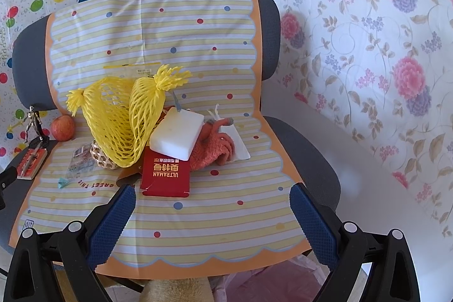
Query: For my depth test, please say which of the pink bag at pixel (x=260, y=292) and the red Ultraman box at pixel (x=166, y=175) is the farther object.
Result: pink bag
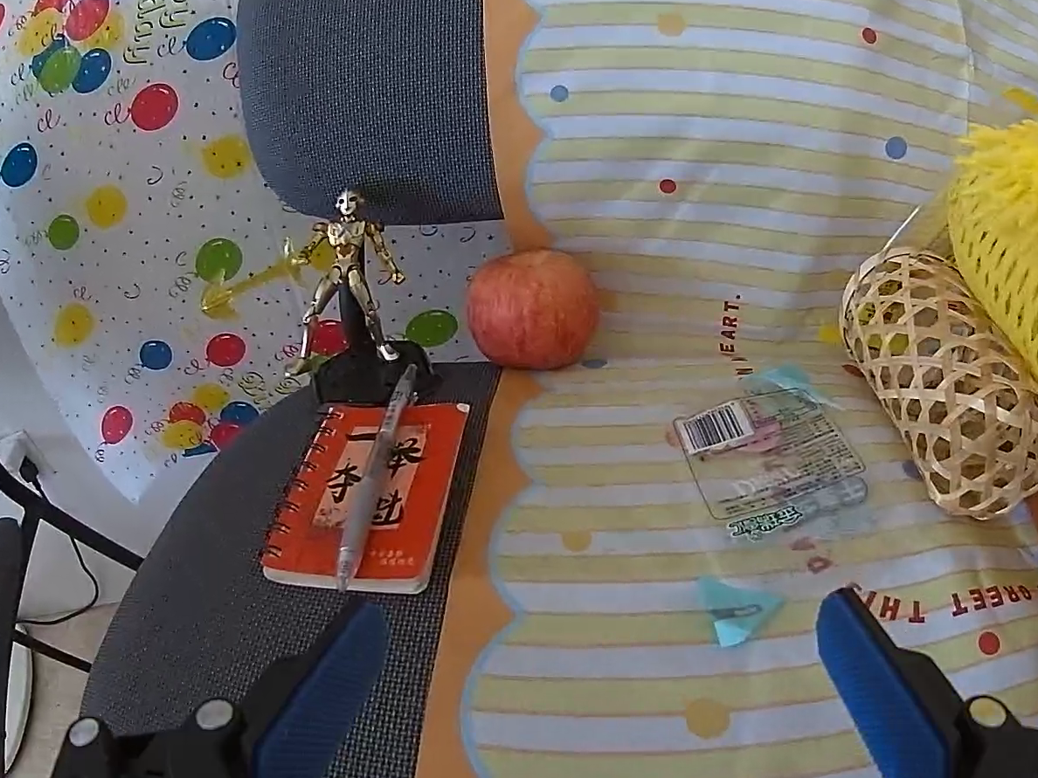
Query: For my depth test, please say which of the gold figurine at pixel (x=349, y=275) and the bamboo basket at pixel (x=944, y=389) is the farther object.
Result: gold figurine
